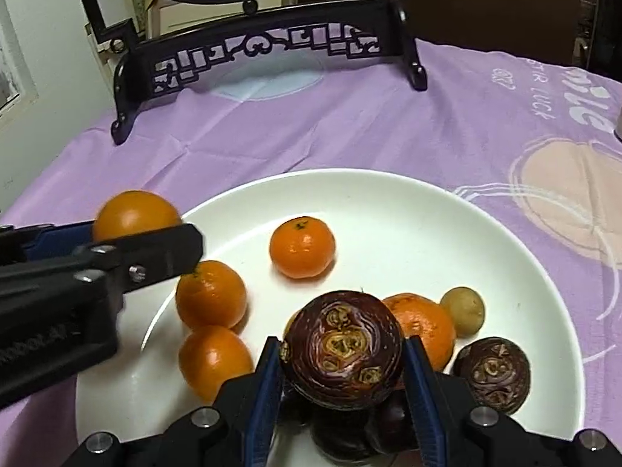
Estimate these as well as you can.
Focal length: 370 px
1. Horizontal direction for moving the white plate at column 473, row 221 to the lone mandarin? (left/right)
left
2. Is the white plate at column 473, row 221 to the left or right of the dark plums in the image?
right
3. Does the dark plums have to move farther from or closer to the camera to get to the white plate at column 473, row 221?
farther
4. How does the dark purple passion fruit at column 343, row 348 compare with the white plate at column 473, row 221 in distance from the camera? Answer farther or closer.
closer
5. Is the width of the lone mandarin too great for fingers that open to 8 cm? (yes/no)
no
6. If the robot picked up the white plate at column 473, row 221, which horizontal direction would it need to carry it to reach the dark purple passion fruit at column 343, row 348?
left
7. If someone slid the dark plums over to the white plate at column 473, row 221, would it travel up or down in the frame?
up
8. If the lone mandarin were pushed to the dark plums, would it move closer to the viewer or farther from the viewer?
closer
